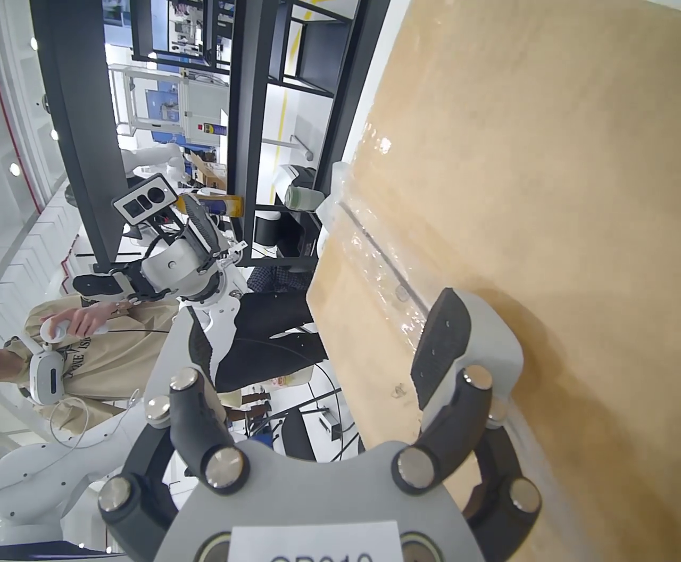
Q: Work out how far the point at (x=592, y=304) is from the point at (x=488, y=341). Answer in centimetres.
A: 3.2
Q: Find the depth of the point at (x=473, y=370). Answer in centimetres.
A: 6.7
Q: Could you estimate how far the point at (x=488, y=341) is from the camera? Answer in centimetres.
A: 7.2
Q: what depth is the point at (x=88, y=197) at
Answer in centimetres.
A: 46.2
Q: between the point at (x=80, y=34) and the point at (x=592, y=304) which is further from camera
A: point at (x=80, y=34)
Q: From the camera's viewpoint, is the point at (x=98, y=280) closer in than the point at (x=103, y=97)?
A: yes
